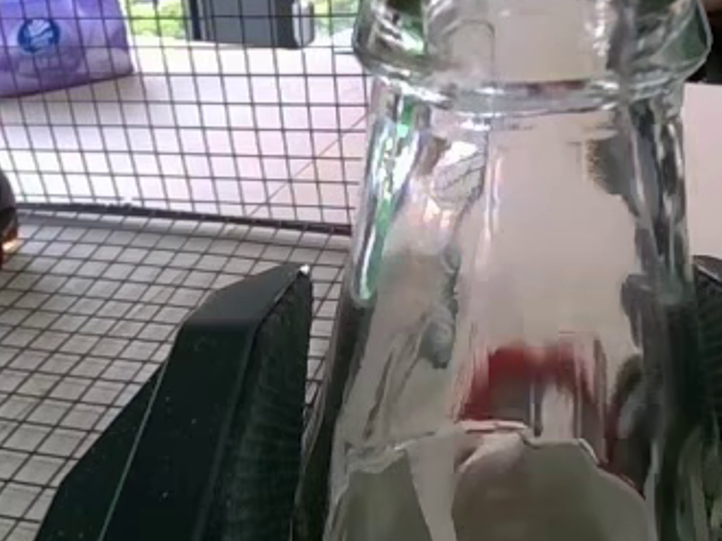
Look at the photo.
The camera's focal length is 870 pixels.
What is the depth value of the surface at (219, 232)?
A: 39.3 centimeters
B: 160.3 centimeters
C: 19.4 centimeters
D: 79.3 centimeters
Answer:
A: 39.3 centimeters
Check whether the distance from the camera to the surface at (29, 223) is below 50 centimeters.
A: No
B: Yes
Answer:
B: Yes
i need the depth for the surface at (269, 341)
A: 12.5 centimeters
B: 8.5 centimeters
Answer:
B: 8.5 centimeters
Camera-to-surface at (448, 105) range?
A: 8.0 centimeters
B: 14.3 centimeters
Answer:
A: 8.0 centimeters
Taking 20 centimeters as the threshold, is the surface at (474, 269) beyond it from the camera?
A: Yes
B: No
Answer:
B: No
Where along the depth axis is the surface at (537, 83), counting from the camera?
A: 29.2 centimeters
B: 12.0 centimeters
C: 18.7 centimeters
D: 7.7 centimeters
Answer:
D: 7.7 centimeters
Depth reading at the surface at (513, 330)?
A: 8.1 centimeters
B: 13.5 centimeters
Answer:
A: 8.1 centimeters
